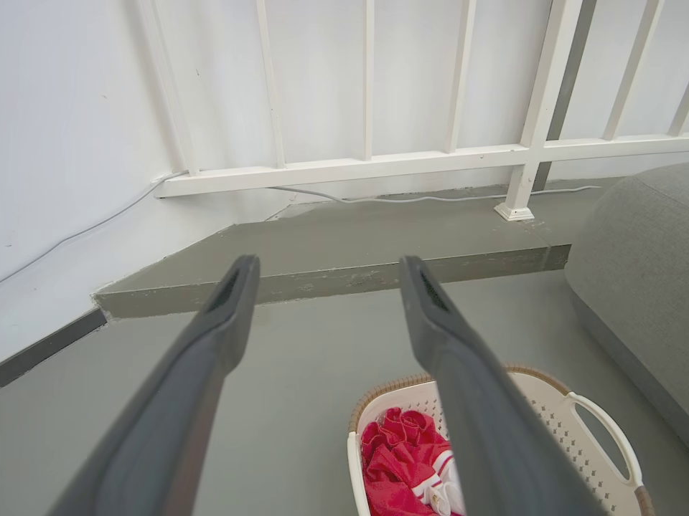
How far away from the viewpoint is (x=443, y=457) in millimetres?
434

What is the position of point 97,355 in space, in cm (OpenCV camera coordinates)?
(-49.4, 19.7, 66.3)

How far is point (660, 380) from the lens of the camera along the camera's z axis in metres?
0.494

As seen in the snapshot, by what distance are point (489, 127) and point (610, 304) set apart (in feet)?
2.118

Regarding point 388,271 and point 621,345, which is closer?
point 621,345

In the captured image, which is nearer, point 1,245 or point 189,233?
point 1,245

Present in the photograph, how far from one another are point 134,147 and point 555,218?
990 millimetres

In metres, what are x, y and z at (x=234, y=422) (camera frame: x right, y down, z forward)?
(-0.178, 0.267, 0.559)

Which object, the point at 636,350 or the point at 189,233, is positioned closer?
the point at 636,350

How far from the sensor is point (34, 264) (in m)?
0.580

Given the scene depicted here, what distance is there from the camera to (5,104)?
467mm

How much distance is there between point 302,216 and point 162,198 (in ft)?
1.174

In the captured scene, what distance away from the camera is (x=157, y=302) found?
0.731 m

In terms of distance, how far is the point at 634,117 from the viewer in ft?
3.032

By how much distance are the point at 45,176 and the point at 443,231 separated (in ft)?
2.706

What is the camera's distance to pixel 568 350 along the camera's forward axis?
0.671m

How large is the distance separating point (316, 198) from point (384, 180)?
8.19 inches

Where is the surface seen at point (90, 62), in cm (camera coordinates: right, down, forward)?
(-43.0, -33.2, 53.7)

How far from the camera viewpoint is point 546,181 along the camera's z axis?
3.504ft

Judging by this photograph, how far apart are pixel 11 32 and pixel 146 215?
14.71 inches

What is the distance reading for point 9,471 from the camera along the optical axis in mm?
479
